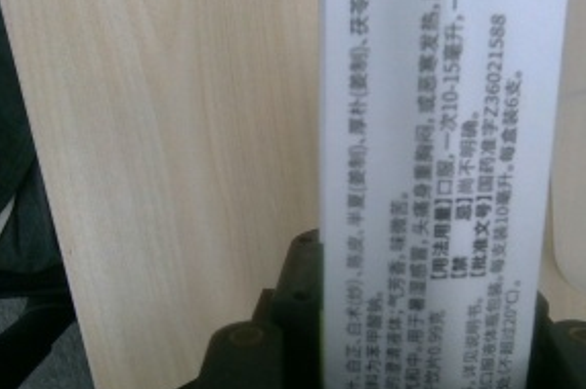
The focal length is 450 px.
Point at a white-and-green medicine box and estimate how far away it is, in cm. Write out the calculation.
Pixel: (441, 193)
Endpoints: (320, 233), (541, 233)
Size in pixels = 541 - 320 = 221 px
Real size ~ 3.2 cm
Depth = focal length * real size / size in pixels = 450 * 3.2 / 221 = 6.5 cm
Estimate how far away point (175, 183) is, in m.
0.192
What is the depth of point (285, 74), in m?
0.185
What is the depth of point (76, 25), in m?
0.176
